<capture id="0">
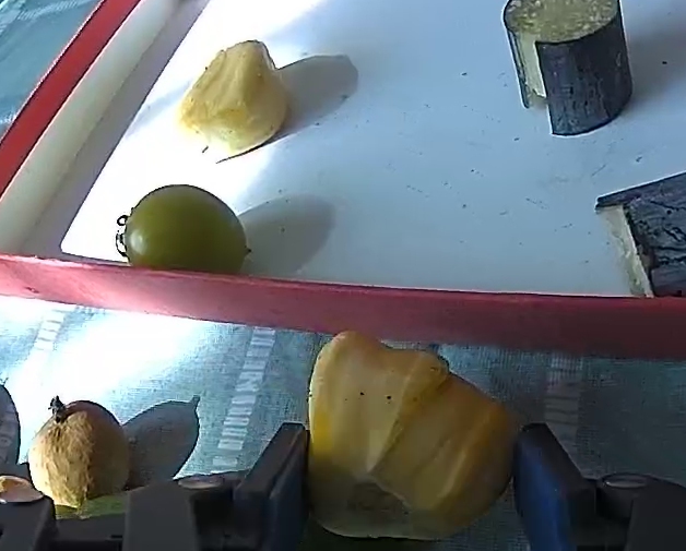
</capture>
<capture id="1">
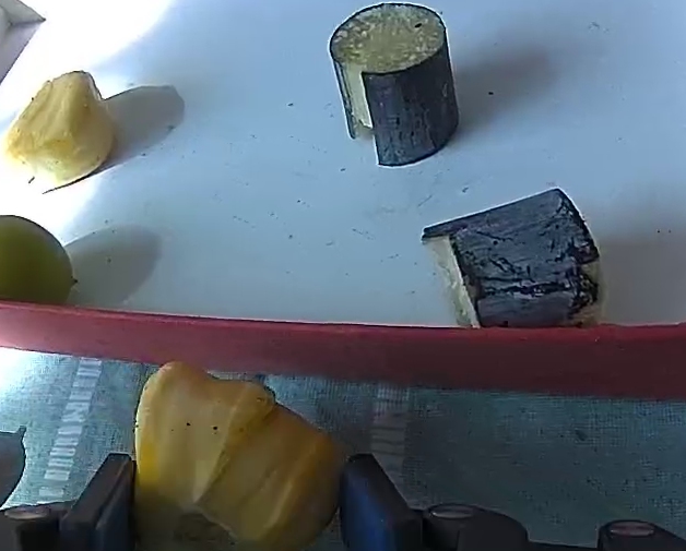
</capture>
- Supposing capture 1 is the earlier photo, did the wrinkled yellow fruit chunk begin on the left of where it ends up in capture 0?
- yes
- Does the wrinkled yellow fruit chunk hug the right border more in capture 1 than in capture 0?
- no
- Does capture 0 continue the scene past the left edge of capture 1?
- yes
